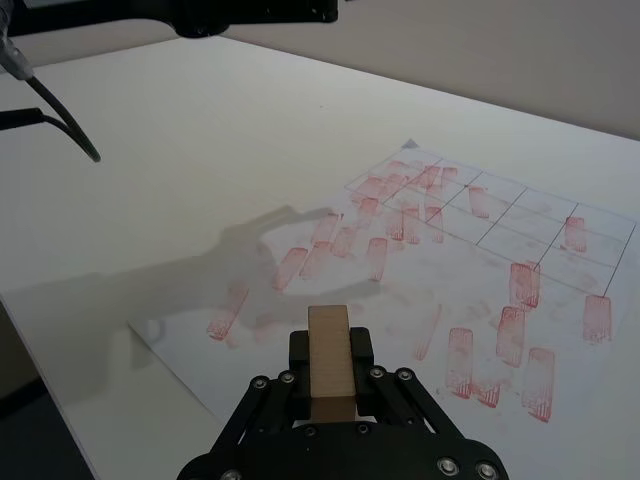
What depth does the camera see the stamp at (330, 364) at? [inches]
~6.0 in
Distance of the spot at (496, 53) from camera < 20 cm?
no
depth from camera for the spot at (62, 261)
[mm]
~264 mm
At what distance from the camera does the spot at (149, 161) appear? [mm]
~373 mm
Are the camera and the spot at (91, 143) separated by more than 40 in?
no
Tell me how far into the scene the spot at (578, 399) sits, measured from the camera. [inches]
~7.3 in
